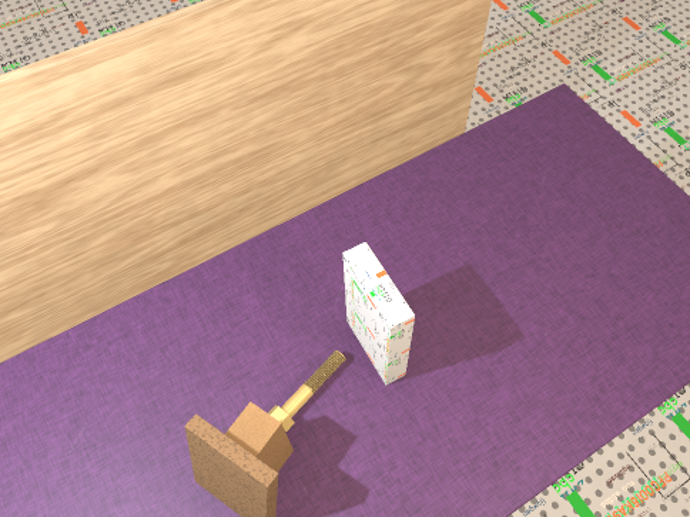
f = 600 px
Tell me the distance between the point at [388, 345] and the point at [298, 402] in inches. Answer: 6
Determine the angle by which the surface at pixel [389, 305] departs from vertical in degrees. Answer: 90
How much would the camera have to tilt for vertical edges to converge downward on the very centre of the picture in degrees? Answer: 31
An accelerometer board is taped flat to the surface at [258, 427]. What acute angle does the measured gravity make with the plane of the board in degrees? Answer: 90
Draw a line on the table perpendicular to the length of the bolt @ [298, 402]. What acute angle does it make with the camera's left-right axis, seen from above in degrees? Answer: 45
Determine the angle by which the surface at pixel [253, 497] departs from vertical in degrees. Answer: 14
